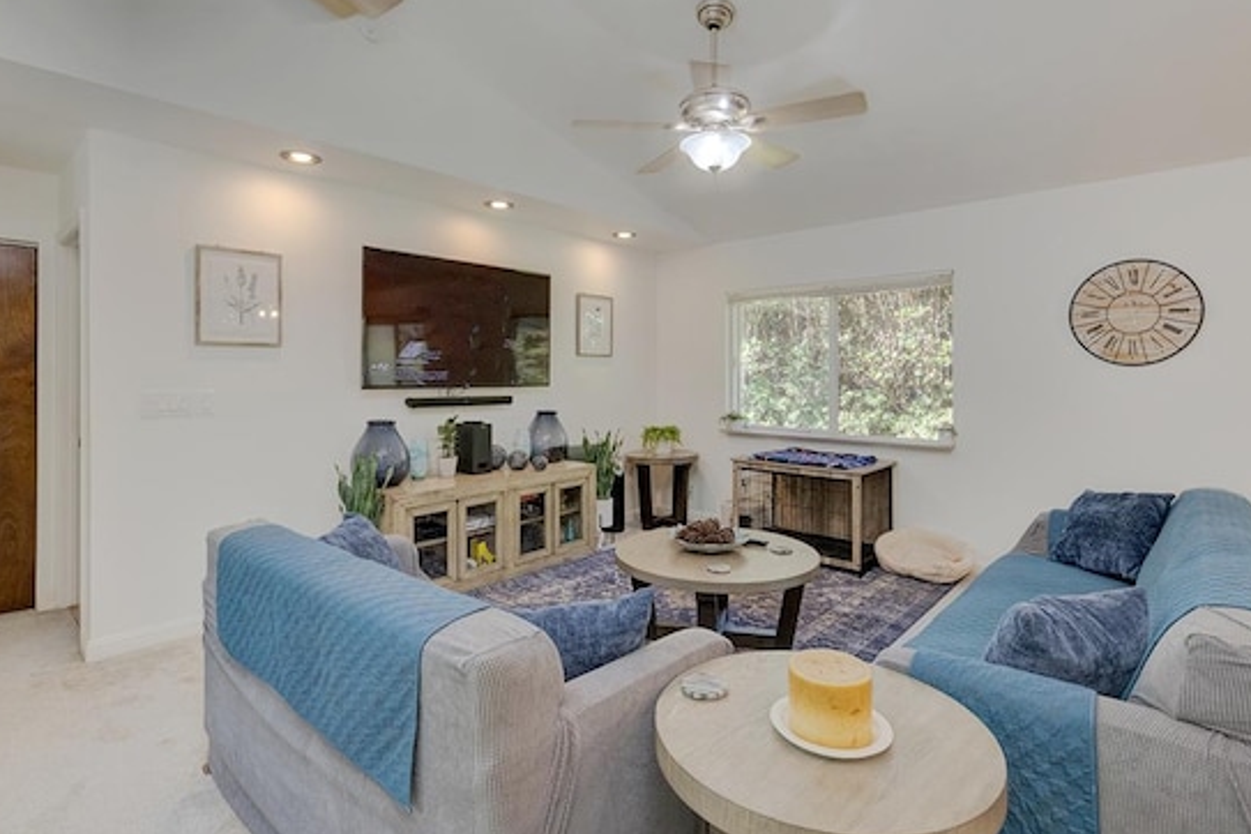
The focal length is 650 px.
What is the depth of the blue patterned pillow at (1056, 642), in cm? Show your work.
Endpoints: (987, 646), (1147, 645)
Real span ≈ 36.0 cm
Span in pixels = √((1147 - 987)² + (646 - 645)²) = 160 px
Distance = focal length × real span / span in pixels = 650 × 36.0 / 160 = 146.2 cm
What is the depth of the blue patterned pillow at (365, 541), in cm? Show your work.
Endpoints: (322, 534), (401, 569)
Real span ≈ 26.7 cm
Span in pixels = √((401 - 322)² + (569 - 534)²) = 86 px
Distance = focal length × real span / span in pixels = 650 × 26.7 / 86 = 201.8 cm
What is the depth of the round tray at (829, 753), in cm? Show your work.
Endpoints: (770, 722), (893, 741)
Real span ≈ 23.1 cm
Span in pixels = √((893 - 770)² + (741 - 722)²) = 124 px
Distance = focal length × real span / span in pixels = 650 × 23.1 / 124 = 121.1 cm
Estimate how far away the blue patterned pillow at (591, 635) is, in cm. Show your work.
Endpoints: (511, 611), (652, 591)
Real span ≈ 32.6 cm
Span in pixels = √((652 - 511)² + (611 - 591)²) = 142 px
Distance = focal length × real span / span in pixels = 650 × 32.6 / 142 = 149.2 cm
